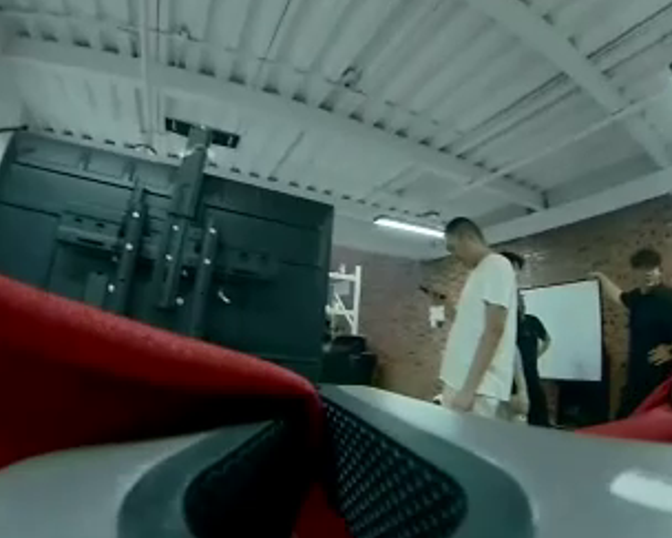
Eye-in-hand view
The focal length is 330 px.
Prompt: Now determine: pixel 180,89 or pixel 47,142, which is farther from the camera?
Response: Pixel 180,89.

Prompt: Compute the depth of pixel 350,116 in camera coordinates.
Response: 2.48 m.

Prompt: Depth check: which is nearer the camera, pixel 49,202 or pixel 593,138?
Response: Pixel 49,202.

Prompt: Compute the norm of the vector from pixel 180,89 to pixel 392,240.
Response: 3.36 m.

